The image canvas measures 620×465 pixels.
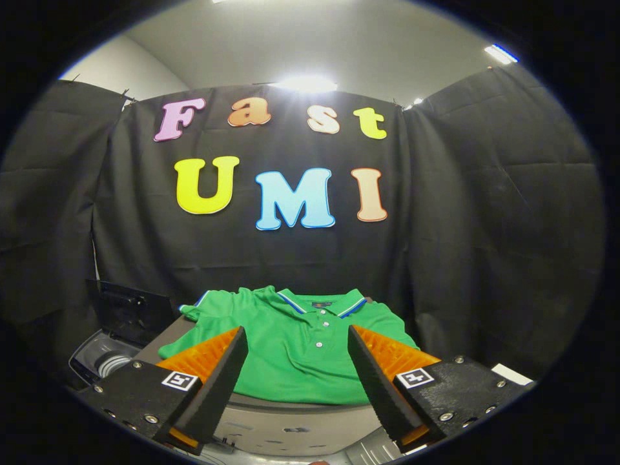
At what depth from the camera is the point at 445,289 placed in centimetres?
73.2

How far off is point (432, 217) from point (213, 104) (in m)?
1.315

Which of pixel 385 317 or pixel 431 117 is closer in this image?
pixel 385 317

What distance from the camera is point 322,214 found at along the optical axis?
942 mm

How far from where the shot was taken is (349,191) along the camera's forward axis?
963 millimetres

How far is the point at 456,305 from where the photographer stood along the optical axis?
26.04 inches

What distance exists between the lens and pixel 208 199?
2.903 feet

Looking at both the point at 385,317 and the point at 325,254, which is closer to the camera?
the point at 385,317

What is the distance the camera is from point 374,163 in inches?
38.94

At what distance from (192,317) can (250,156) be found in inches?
34.21

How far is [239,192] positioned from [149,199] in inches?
18.02

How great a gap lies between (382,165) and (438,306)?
81.6 centimetres

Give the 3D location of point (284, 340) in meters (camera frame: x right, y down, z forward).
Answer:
(-0.034, 0.171, 0.255)

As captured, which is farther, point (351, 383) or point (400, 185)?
point (400, 185)

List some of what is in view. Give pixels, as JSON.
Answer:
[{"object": "grey platform", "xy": [295, 414]}]

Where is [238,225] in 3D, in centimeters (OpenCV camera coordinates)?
(-31.7, -4.0, 90.6)

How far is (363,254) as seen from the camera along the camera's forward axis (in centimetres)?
96.4

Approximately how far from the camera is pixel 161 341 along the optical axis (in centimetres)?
21.5
